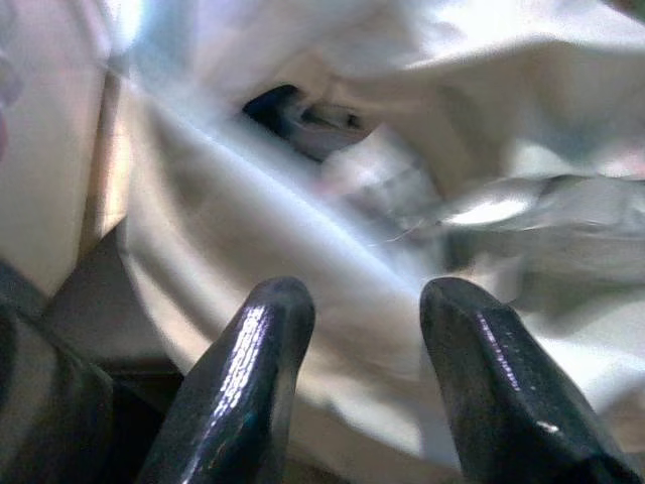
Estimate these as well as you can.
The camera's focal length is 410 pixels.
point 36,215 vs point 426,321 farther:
Point 36,215
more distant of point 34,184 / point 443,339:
Point 34,184
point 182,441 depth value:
5.6 centimetres
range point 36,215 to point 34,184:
6.6 centimetres
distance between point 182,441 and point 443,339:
5.5 centimetres
